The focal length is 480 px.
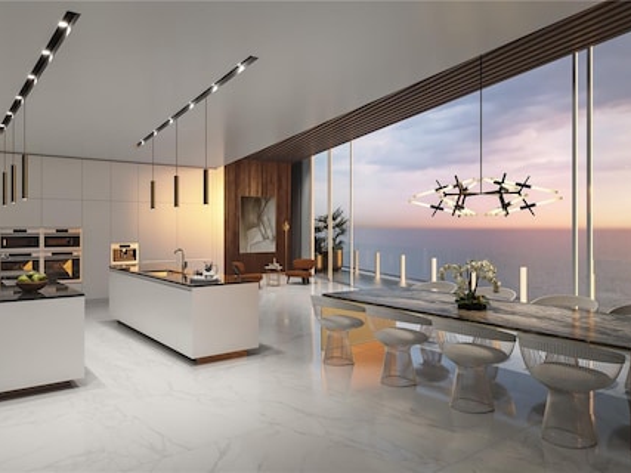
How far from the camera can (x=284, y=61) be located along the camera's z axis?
4184 mm

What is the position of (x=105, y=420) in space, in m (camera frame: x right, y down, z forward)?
(-1.59, 1.39, 3.48)

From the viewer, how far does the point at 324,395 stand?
4143 millimetres

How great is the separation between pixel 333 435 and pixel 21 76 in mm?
4182

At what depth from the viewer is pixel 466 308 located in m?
4.48

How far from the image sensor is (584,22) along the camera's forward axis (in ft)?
14.3

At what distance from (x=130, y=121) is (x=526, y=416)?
5.48m

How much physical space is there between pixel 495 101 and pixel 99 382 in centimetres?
654

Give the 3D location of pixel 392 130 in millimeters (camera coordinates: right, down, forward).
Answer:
(1559, -2192, 10135)

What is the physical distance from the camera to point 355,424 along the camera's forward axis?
3.54 meters

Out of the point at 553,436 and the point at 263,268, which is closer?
the point at 553,436

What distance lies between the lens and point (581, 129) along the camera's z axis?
6009 millimetres

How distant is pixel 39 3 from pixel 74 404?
3025 millimetres

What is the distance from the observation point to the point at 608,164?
581 centimetres

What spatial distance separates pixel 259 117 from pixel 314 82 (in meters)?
1.58

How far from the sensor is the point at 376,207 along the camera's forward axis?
10865mm

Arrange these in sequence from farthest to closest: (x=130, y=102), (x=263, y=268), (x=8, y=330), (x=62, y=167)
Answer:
(x=263, y=268) → (x=62, y=167) → (x=130, y=102) → (x=8, y=330)

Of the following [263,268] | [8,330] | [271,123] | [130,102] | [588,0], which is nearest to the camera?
[588,0]

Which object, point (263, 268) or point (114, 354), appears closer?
point (114, 354)

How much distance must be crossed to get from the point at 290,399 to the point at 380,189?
7.28 meters

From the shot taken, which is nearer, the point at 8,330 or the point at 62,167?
the point at 8,330

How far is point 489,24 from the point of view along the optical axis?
359 cm

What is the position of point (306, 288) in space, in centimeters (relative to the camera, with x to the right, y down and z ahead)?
(-24, 124, 1135)
